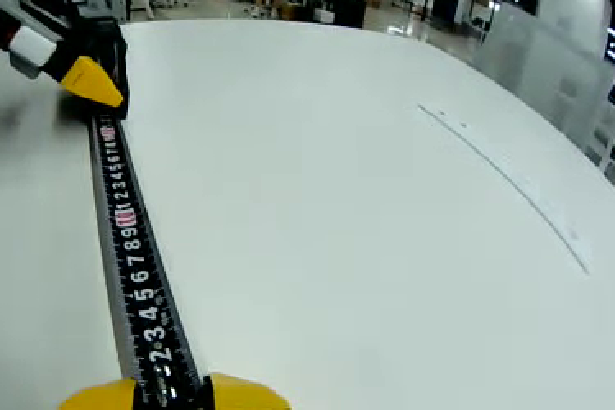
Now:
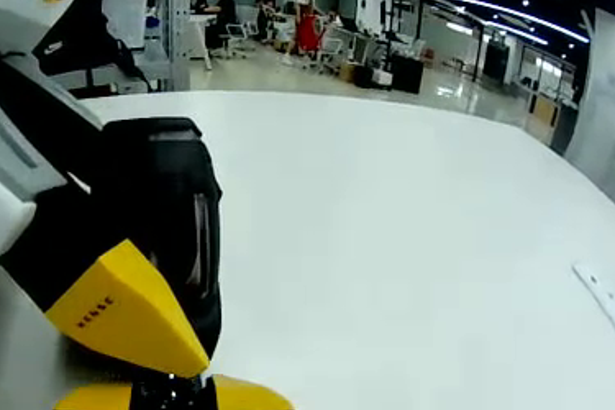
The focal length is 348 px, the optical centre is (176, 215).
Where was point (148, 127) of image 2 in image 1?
[90, 19]
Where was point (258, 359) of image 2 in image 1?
[149, 118]
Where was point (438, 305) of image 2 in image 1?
[266, 104]
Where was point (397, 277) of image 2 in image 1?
[239, 94]
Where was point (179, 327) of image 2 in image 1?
[104, 77]
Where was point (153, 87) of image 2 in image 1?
hidden
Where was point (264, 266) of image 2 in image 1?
[157, 92]
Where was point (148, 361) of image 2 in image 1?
[93, 93]
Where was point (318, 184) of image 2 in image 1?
[201, 62]
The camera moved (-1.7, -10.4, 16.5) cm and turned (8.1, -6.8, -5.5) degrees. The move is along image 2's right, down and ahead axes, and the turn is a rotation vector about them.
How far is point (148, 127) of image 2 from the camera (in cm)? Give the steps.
Same point in image 1: (90, 19)
Lens distortion: too large to triangulate
Depth by eye ≈ 12.4 cm
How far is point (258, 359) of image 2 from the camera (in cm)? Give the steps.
Same point in image 1: (149, 118)
Lens distortion: too large to triangulate
Depth by eye ≈ 13.8 cm
